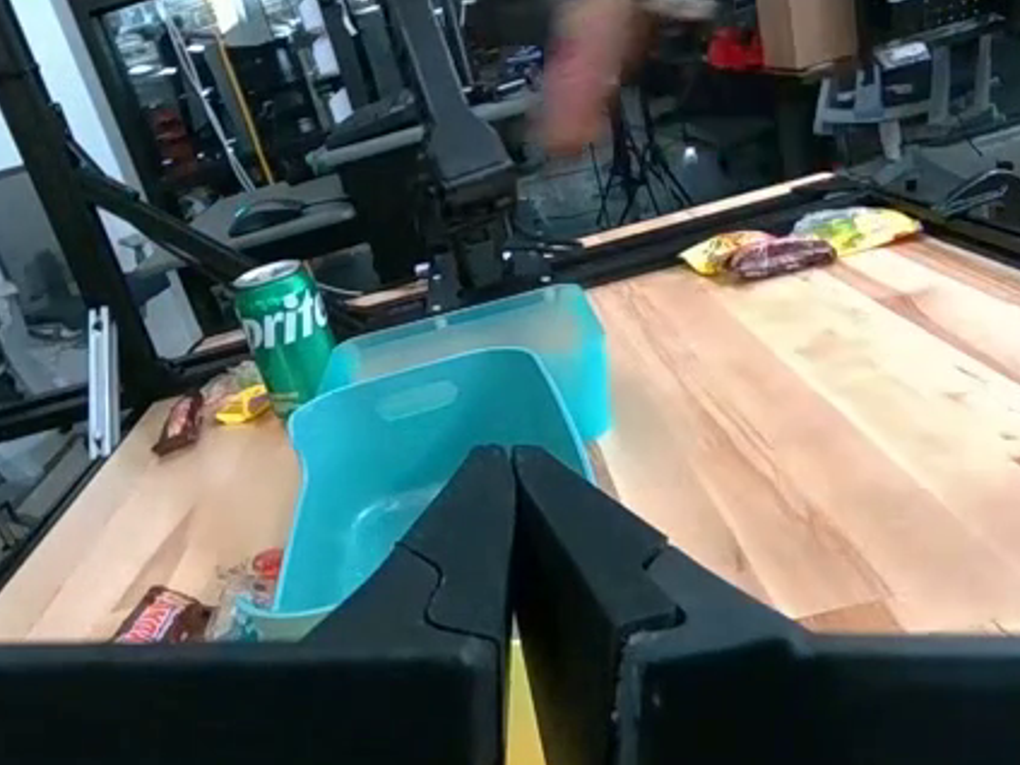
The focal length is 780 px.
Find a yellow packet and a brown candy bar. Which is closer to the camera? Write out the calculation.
Yellow packet: pixel (857, 227), depth ~ 67.7 cm
Brown candy bar: pixel (169, 619), depth ~ 41.8 cm
Depths: 41.8 < 67.7
Answer: brown candy bar
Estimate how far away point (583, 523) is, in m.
0.079
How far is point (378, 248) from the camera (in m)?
1.216
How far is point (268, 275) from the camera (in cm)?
59.6
